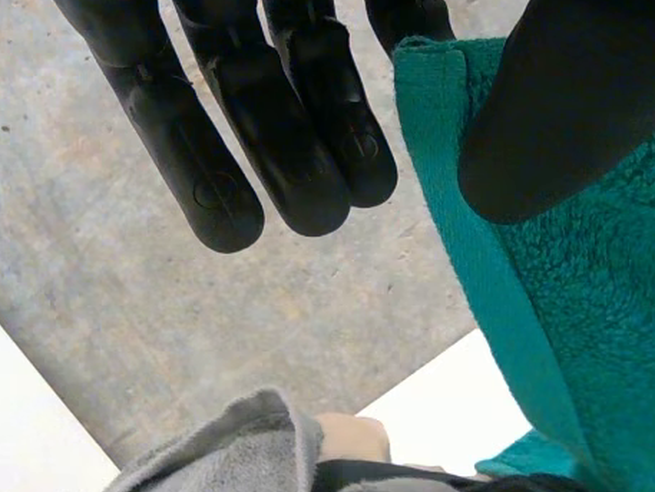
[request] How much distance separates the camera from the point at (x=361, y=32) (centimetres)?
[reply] 61.6 centimetres
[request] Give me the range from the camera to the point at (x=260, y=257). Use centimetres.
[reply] 63.4 centimetres
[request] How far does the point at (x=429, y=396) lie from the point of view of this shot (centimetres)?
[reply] 58.0 centimetres
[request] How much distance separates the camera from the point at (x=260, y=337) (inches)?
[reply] 25.3 inches
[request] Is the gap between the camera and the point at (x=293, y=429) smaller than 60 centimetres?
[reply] Yes
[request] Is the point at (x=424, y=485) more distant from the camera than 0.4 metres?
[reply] No
